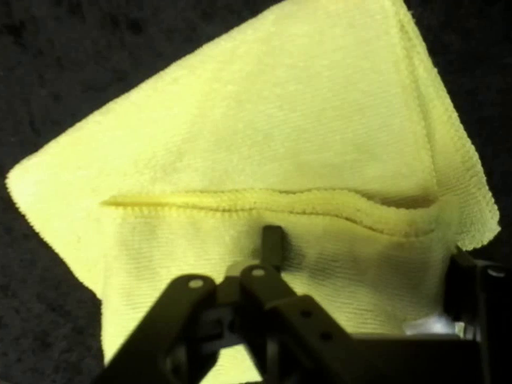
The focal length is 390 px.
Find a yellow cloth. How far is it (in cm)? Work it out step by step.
Location: (293, 131)
Opposite edges: (102, 304), (451, 103)
Size in the image = √((451 − 102)² + (304 − 103)²) = 403 px
Physical size ≈ 15.7 cm
Depth = focal length × physical size / size in the image = 390 × 15.7 / 403 = 15.2 cm
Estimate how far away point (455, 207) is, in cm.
14.6
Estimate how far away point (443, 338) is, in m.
0.096
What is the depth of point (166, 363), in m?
0.085
